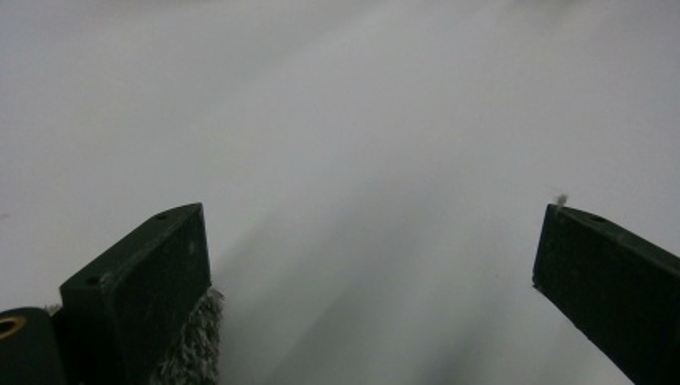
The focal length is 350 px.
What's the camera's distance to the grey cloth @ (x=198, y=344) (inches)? 3.9 inches from the camera.
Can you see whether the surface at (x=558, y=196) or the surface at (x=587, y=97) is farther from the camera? The surface at (x=587, y=97) is more distant.
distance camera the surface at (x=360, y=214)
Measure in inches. Around 6.1 inches.
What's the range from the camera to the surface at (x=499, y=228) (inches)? Its depth is about 5.8 inches.
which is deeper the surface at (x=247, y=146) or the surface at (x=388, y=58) It would be the surface at (x=388, y=58).
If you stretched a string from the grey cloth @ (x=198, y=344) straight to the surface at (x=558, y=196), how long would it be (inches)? Roughly 6.1 inches in a straight line.
